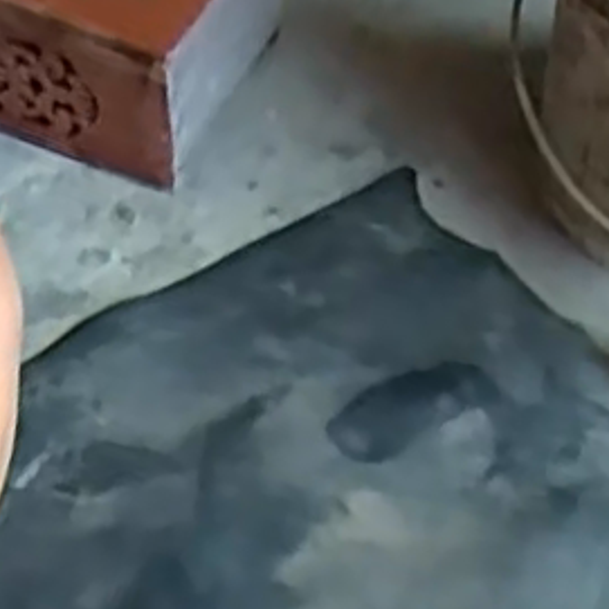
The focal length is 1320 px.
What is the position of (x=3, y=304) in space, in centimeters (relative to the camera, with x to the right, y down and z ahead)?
(-8.0, 0.0, 35.7)

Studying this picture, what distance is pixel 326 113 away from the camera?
0.674 meters

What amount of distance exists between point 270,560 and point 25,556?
9.4 centimetres

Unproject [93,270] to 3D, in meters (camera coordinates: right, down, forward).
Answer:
(-0.098, -0.016, 0.618)

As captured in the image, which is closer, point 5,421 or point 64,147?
point 5,421

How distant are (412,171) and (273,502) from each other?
19.4 cm

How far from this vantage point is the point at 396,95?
0.681 meters

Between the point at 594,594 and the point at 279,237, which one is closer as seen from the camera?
the point at 594,594

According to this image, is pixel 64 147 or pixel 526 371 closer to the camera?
pixel 526 371

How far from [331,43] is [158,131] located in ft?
0.473

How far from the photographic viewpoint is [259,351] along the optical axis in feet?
1.928

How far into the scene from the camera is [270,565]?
1.675 ft

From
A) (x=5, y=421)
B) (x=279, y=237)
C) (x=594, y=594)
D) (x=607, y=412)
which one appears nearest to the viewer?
(x=5, y=421)

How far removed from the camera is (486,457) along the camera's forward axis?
0.561 m

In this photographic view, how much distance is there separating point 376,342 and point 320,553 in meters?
0.112

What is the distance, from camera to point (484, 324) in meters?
0.595

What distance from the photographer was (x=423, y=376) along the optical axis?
0.584 meters

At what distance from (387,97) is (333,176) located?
0.063 metres

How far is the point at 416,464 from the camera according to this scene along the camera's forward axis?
1.819 feet

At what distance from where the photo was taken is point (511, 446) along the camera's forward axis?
562mm

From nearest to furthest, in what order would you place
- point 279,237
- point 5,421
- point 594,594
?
1. point 5,421
2. point 594,594
3. point 279,237

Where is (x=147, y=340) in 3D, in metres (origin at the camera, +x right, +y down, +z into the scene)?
(-0.068, 0.015, 0.581)

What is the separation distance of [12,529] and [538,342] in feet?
0.772
